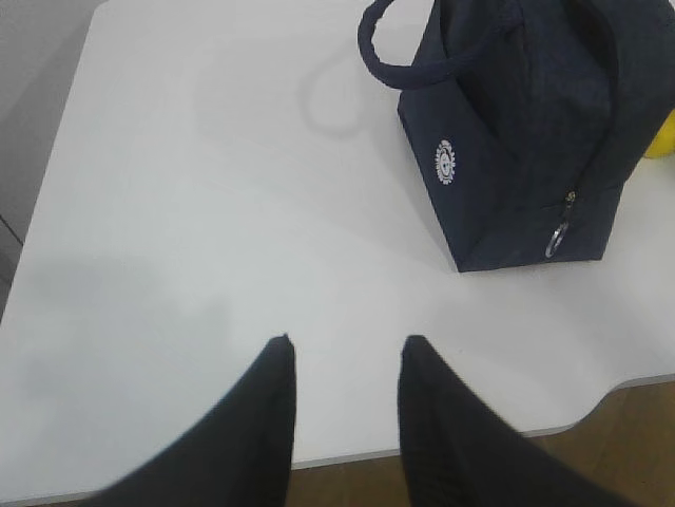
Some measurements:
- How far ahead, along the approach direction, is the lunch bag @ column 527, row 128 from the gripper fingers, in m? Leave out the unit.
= 0.226
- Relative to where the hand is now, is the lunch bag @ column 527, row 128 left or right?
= right
